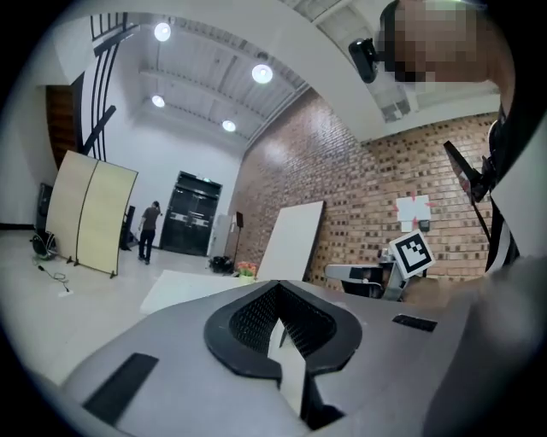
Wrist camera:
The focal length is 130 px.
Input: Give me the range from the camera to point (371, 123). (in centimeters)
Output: 102.9
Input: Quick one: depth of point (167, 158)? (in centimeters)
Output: 412.4
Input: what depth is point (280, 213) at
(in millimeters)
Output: 2238
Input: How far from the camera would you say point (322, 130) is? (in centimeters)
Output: 197.6
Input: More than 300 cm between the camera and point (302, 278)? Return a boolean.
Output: false
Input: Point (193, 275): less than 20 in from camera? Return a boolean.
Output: false
